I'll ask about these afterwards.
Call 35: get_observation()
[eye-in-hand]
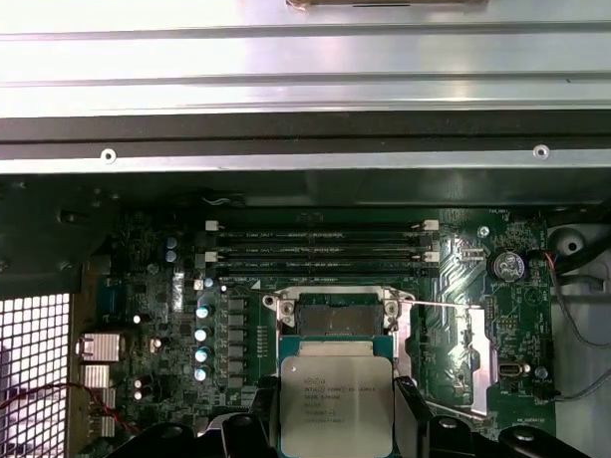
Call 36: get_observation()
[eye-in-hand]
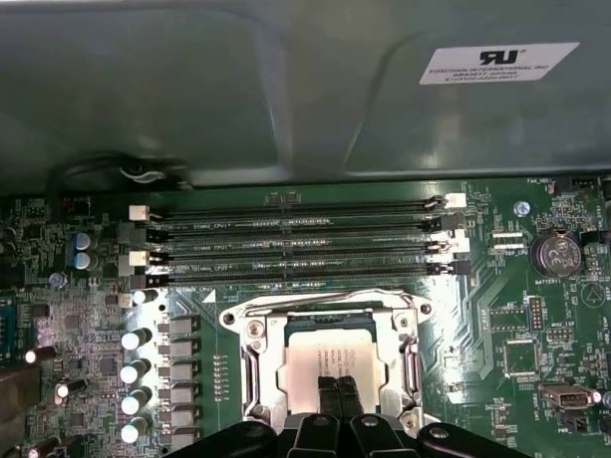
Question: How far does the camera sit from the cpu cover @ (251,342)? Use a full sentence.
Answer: From where the picture was taken, the cpu cover @ (251,342) is about 18.1 cm away.

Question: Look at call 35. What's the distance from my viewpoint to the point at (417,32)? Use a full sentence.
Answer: The point at (417,32) lies at roughly 30.6 cm from the camera.

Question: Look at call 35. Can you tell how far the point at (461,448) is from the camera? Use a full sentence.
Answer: As far as I can tell, the point at (461,448) is 9.7 cm from the camera.

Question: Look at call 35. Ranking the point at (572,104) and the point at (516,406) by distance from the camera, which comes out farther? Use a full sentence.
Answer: Looking at the point at (572,104) and the point at (516,406), the one further back is the point at (572,104).

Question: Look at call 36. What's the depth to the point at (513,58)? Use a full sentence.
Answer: Along the camera's viewing axis, the point at (513,58) is 8.7 cm out.

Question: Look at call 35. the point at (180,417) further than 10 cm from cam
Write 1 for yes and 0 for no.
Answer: 1

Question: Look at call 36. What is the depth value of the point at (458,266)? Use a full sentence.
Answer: The point at (458,266) sits 17.4 cm from the camera.

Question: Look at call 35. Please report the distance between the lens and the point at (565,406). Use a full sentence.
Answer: The point at (565,406) lies at roughly 26.7 cm from the camera.

